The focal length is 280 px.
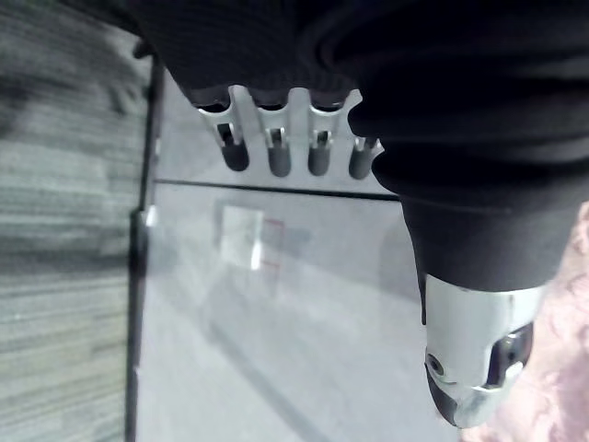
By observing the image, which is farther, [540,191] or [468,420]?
[468,420]

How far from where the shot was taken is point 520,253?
0.057m

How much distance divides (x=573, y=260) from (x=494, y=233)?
0.116 meters

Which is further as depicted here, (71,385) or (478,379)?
(71,385)

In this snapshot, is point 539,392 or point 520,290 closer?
point 520,290

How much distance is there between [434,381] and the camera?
3.37 inches

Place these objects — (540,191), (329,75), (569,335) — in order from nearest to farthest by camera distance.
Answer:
1. (540,191)
2. (329,75)
3. (569,335)

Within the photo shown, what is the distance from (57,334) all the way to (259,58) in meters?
0.755

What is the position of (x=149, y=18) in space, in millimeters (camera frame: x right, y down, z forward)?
(-34, -46, 62)

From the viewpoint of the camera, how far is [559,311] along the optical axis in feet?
0.441

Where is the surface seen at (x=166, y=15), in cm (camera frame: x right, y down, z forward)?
(-3.0, -4.6, 6.0)

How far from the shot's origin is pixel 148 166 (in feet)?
2.133

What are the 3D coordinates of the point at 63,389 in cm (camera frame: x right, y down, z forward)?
(-51.8, 34.9, 59.8)

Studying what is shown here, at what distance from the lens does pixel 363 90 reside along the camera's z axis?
62mm

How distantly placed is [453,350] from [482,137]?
0.181 ft

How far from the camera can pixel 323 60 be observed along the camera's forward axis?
0.204 ft

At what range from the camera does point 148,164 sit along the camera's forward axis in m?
0.651

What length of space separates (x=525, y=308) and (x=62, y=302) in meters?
0.756

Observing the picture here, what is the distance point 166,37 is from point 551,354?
19.9 centimetres

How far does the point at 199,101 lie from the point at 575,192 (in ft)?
0.347

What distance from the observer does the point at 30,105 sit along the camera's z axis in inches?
19.64

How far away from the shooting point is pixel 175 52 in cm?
6.9

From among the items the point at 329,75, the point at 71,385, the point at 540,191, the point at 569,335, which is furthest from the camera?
the point at 71,385
